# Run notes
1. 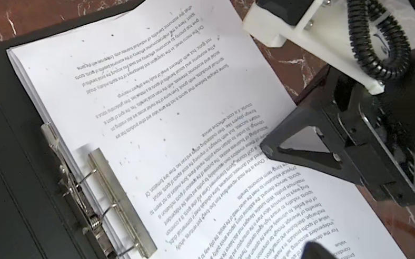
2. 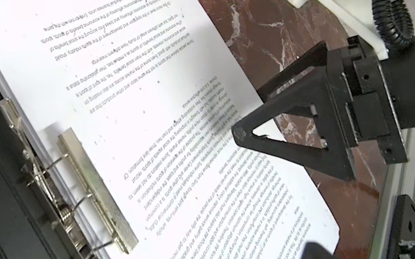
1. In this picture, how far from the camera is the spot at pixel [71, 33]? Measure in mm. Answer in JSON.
{"estimate_mm": 223}
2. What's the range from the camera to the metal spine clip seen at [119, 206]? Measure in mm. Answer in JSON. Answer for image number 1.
{"estimate_mm": 227}
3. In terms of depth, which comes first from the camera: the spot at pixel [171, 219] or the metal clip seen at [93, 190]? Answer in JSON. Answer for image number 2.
{"estimate": "metal clip seen at [93, 190]"}
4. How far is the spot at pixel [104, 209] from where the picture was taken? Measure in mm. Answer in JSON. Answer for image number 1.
{"estimate_mm": 229}
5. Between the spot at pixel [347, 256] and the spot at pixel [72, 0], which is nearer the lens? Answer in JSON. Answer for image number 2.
{"estimate": "spot at pixel [72, 0]"}
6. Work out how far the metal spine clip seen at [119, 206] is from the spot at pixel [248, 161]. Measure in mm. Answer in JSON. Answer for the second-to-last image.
{"estimate_mm": 153}
